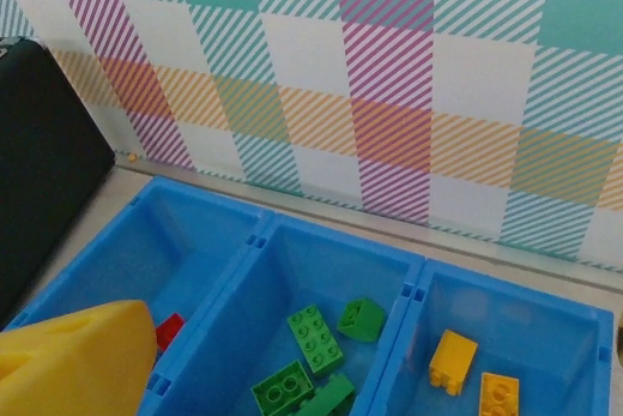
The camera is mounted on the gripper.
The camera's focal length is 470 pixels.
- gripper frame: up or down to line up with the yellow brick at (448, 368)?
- Down.
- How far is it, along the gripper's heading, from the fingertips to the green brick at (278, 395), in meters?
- 0.216 meters.
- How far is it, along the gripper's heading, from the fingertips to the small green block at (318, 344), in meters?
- 0.254 meters.
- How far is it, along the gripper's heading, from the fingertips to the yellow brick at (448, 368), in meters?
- 0.221 meters.
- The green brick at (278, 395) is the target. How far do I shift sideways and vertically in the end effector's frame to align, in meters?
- Left: 0.094 meters, then down: 0.320 meters.
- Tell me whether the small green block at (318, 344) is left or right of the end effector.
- Left.
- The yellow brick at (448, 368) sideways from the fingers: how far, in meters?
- Right: 0.061 meters.
